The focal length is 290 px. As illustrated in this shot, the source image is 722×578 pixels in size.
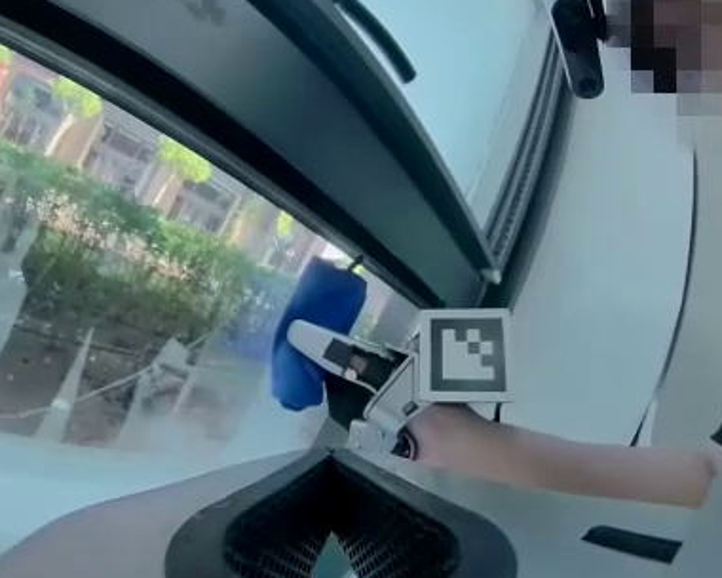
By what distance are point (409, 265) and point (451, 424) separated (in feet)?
0.536

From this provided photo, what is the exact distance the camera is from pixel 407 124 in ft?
0.707

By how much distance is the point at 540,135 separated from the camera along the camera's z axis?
0.456 meters

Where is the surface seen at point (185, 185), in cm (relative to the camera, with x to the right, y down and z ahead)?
(-15.1, -9.4, 21.8)

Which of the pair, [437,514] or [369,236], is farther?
[369,236]

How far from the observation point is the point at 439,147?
35.2cm

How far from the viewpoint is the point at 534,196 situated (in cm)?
46.1

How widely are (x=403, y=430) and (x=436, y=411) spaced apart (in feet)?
0.087

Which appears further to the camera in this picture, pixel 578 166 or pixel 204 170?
pixel 578 166

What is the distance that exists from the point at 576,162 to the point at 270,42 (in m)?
0.563

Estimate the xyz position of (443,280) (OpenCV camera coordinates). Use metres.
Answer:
(0.103, -0.011, 0.358)

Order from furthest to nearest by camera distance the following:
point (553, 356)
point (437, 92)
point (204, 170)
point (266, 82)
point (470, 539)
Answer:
point (553, 356) → point (437, 92) → point (204, 170) → point (266, 82) → point (470, 539)

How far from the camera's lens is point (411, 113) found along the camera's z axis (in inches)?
8.39

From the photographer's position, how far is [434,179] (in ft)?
0.887

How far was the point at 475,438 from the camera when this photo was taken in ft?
0.613

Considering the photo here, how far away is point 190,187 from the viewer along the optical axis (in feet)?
0.729

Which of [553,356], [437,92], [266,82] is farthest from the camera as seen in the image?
[553,356]

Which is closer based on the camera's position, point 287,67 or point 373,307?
point 287,67

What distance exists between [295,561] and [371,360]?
148 millimetres

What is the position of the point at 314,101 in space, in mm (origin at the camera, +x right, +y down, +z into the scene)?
(-29, -128, 177)

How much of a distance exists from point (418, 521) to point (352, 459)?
0.036m

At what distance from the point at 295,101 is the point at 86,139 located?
165 mm

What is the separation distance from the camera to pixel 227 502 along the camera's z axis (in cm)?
5.9
